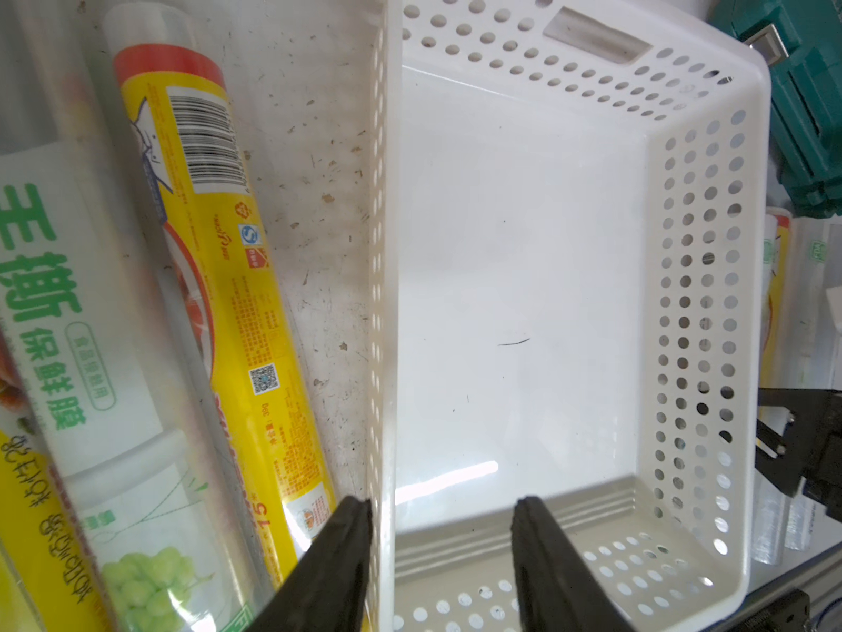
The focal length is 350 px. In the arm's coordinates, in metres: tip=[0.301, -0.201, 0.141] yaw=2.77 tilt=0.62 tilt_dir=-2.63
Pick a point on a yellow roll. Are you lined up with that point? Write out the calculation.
Yellow roll: pixel (224, 273)
Where the gripper would land, going straight down: (354, 404)
Error right in the image ≈ -0.062 m
Error up in the image ≈ 0.068 m
Image right, in the arm's axes = (cos(yaw), sin(yaw)) = (cos(2.77), sin(2.77)) = (-0.932, 0.363)
Image up, in the arm's axes = (-sin(yaw), cos(yaw)) = (-0.363, -0.932)
Move = error right × image right + error up × image up = -0.062 × (-0.932, 0.363) + 0.068 × (-0.363, -0.932) = (0.033, -0.086) m
Target = tip + move = (0.301, -0.201) + (0.033, -0.086) = (0.334, -0.287) m
Length of the move = √(0.033² + (-0.086)²) = 0.092 m
Lined up (within 0.02 m)? 0.092 ≥ 0.02, so no
